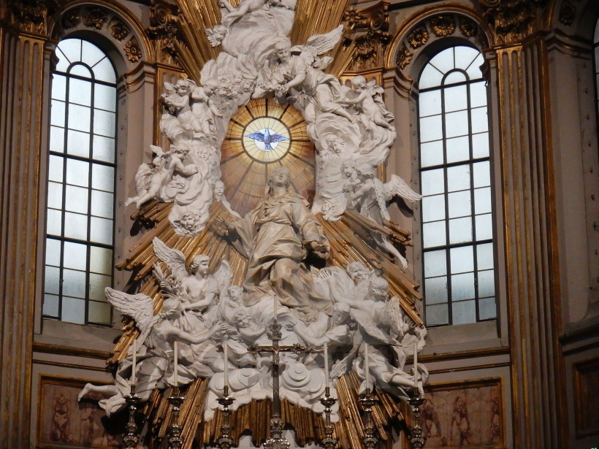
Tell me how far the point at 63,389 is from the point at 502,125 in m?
6.81

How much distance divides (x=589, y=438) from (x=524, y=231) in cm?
290

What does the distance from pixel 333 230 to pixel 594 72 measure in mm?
4136

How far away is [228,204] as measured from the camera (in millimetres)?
19112

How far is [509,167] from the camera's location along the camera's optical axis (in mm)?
19072

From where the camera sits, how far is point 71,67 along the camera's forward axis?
65.6 ft

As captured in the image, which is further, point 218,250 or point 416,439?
point 218,250

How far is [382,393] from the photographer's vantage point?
59.1 ft

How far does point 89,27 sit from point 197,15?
1543mm

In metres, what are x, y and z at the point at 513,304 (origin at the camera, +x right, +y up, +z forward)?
(2.77, -1.03, 18.49)

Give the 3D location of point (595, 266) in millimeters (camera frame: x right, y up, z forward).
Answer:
(3798, -534, 18295)

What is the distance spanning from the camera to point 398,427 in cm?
1826

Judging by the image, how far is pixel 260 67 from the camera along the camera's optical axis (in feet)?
64.1

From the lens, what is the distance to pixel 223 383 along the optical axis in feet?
55.8

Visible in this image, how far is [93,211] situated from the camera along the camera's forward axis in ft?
64.0

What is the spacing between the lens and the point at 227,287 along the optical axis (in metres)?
18.2

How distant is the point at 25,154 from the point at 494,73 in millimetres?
6455

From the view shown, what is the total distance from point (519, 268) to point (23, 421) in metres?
6.61

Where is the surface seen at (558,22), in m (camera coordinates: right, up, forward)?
(3.50, 2.72, 19.29)

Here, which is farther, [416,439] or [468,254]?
[468,254]
